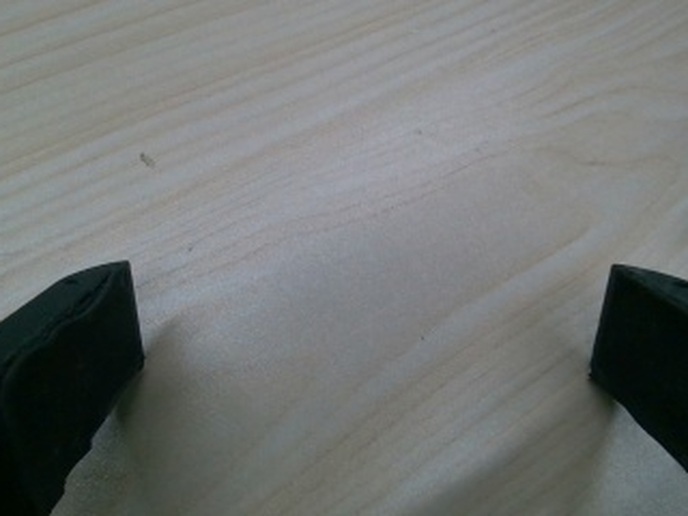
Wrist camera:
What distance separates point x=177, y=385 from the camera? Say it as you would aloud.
Ninety-three millimetres.
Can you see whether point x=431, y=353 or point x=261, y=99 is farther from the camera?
Point x=261, y=99.
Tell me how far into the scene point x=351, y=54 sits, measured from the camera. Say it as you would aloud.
One hundred thirty-six millimetres.
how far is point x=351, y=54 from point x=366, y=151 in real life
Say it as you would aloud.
Thirty-six millimetres.
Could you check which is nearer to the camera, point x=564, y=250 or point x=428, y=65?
Point x=564, y=250.
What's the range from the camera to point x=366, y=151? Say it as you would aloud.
One hundred twenty millimetres.
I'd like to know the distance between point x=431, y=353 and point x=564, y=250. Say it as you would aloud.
Forty-one millimetres.
